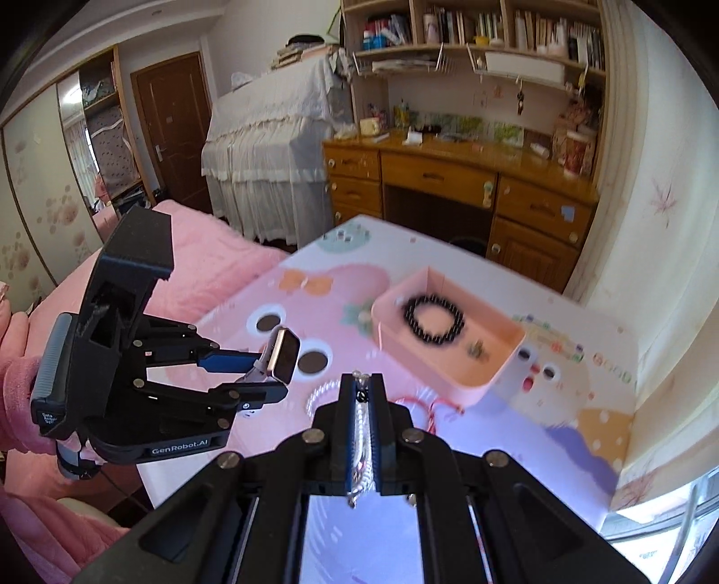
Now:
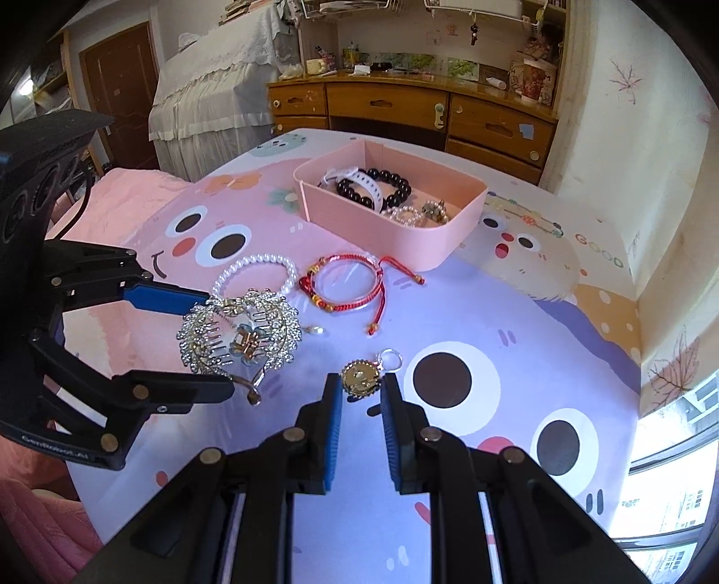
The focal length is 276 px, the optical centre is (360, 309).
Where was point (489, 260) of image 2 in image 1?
[517, 394]
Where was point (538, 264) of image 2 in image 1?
[554, 395]
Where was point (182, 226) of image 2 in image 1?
[263, 325]
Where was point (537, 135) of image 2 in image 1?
[577, 217]
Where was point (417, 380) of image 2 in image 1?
hidden
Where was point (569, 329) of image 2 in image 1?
[565, 450]
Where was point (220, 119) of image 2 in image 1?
[275, 171]
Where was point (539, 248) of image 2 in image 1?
[559, 377]
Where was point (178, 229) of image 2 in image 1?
[258, 328]
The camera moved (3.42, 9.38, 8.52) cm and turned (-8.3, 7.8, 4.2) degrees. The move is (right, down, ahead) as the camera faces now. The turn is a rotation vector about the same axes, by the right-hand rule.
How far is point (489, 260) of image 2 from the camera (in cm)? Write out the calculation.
Same point in image 1: (517, 394)
Lens distortion: too large to triangulate
Estimated depth: about 23.5 cm
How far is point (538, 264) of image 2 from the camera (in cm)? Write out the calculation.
Same point in image 1: (554, 395)
Lens distortion: too large to triangulate
Estimated depth: about 23.1 cm
